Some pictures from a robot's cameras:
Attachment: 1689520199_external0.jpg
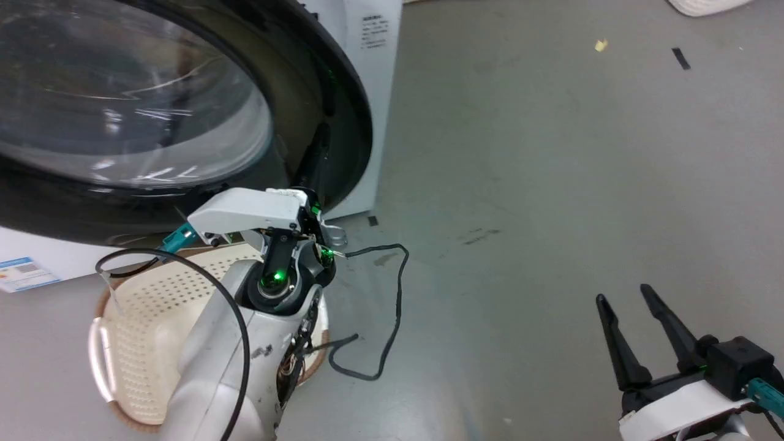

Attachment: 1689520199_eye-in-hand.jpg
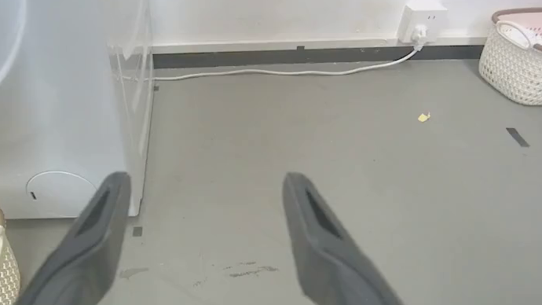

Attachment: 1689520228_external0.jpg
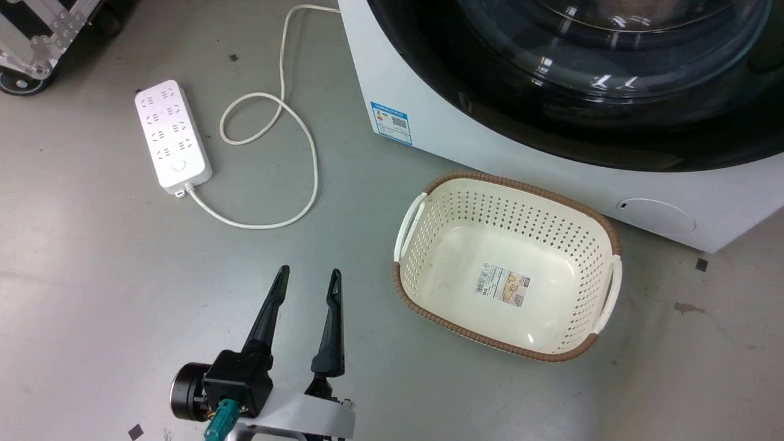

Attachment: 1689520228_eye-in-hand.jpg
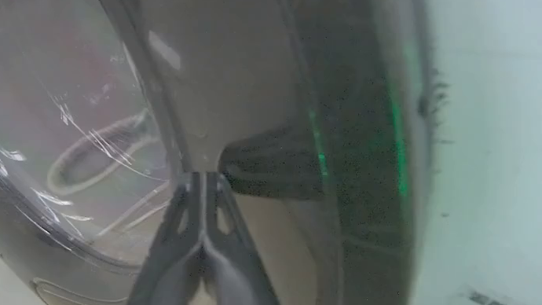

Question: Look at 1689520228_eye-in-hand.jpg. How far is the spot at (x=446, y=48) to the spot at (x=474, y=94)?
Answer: 13 mm.

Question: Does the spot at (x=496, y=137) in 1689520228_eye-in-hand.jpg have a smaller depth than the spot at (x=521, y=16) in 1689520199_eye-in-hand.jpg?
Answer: Yes.

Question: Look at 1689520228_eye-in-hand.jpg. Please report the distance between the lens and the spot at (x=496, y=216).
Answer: 113 mm.

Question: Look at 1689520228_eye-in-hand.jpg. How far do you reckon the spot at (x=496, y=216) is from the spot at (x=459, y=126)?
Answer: 28 mm.

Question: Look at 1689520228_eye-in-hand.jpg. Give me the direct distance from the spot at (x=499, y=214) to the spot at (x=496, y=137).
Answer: 24 mm.

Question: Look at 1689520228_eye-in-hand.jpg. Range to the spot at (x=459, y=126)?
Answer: 105 mm.

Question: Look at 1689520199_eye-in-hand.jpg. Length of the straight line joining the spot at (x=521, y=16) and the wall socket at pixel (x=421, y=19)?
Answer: 246 mm.

